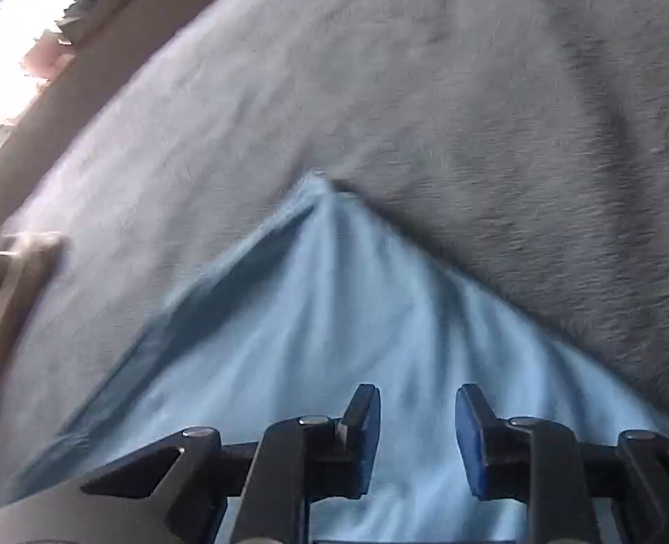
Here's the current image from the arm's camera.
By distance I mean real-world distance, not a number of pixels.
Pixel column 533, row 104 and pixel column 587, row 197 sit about 0.08 m from each other.
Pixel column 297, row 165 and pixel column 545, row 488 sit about 0.31 m from each other.
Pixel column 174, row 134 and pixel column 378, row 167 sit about 0.36 m from each other.
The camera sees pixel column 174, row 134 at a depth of 0.57 m.
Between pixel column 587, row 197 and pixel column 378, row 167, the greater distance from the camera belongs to pixel column 378, row 167.
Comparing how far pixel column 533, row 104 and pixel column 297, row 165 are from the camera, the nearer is pixel column 533, row 104.
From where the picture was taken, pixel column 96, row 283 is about 0.46 m away.
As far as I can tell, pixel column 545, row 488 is 0.07 m from the camera.
